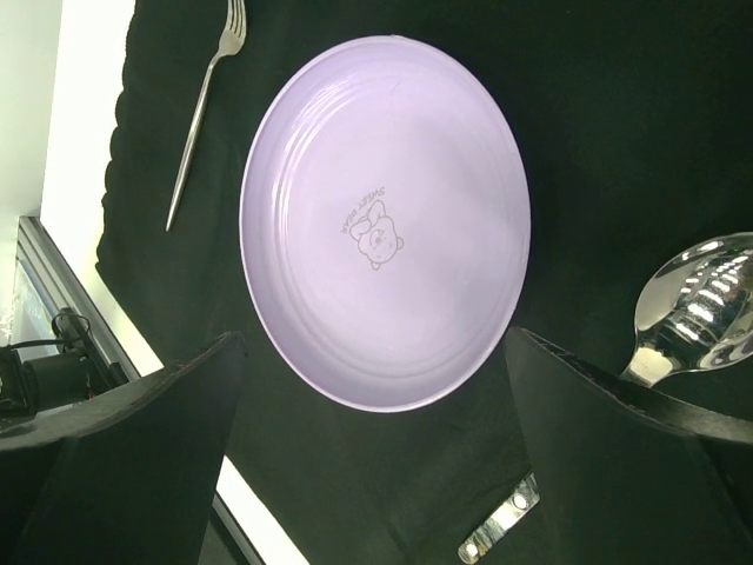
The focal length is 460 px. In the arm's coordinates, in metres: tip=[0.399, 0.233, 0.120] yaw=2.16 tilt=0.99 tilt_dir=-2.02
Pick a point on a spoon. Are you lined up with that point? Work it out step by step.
Spoon: pixel (694, 308)
Going straight down, the gripper lands at: (488, 314)
Error right in the image ≈ 0.082 m
Error up in the image ≈ 0.009 m
Image right, in the arm's axes = (cos(yaw), sin(yaw)) = (cos(2.16), sin(2.16)) = (-0.556, 0.831)
Image up, in the arm's axes = (-sin(yaw), cos(yaw)) = (-0.831, -0.556)
Move = error right × image right + error up × image up = 0.082 × (-0.556, 0.831) + 0.009 × (-0.831, -0.556) = (-0.053, 0.063) m
New position = tip + move = (0.399, 0.233) + (-0.053, 0.063) = (0.346, 0.296) m
Distance to move = √((-0.053)² + 0.063²) = 0.082 m
Lined up (within 0.02 m)? 0.082 ≥ 0.02, so no
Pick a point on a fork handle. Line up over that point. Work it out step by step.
Fork handle: pixel (190, 147)
Going straight down, the gripper lands at: (488, 314)
Error right in the image ≈ -0.267 m
Error up in the image ≈ 0.117 m
Image right, in the arm's axes = (cos(yaw), sin(yaw)) = (cos(2.16), sin(2.16)) = (-0.556, 0.831)
Image up, in the arm's axes = (-sin(yaw), cos(yaw)) = (-0.831, -0.556)
Move = error right × image right + error up × image up = -0.267 × (-0.556, 0.831) + 0.117 × (-0.831, -0.556) = (0.051, -0.287) m
New position = tip + move = (0.399, 0.233) + (0.051, -0.287) = (0.450, -0.054) m
Distance to move = √(0.051² + (-0.287)²) = 0.291 m
Already lined up (within 0.02 m)? 0.291 ≥ 0.02, so no
